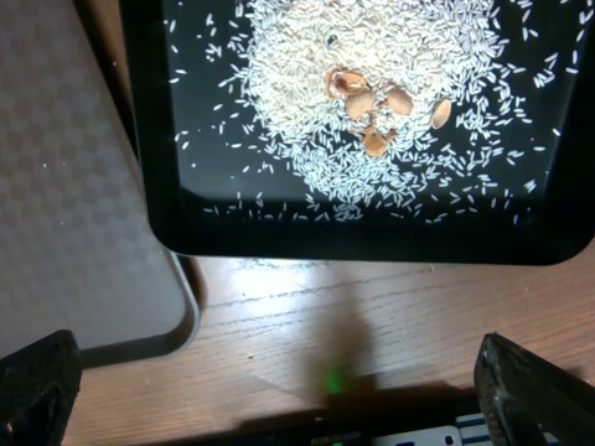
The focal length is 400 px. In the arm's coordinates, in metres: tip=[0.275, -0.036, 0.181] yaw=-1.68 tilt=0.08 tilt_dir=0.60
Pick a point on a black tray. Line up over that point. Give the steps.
Black tray: pixel (591, 100)
Going straight down, the gripper lands at: (290, 172)
Gap right in the image ≈ 0.176 m
Gap up in the image ≈ 0.049 m
Image right, in the arm's axes = (cos(yaw), sin(yaw)) = (cos(-1.68), sin(-1.68)) = (-0.109, -0.994)
Image up, in the arm's axes = (-sin(yaw), cos(yaw)) = (0.994, -0.109)
Move = gap right · image right + gap up · image up = 0.176 · (-0.109, -0.994) + 0.049 · (0.994, -0.109) = (0.030, -0.180) m
Target = tip + move = (0.275, -0.036) + (0.030, -0.180) = (0.305, -0.216) m
Length of the move = √(0.030² + (-0.180)²) = 0.182 m
Already lined up (within 0.02 m)? 0.182 ≥ 0.02, so no
